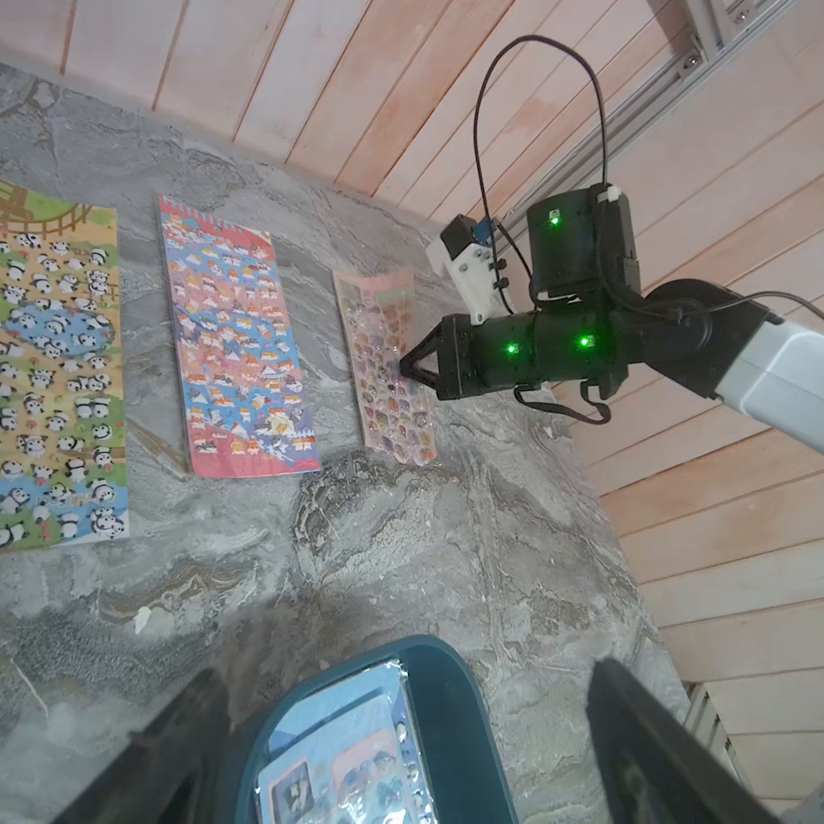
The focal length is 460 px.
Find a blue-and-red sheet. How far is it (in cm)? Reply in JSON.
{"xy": [235, 342], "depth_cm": 35.6}
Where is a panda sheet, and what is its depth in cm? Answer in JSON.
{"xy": [5, 356], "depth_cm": 25.3}
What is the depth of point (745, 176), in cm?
59.4
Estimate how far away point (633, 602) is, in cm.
61.3
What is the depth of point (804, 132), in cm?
55.6
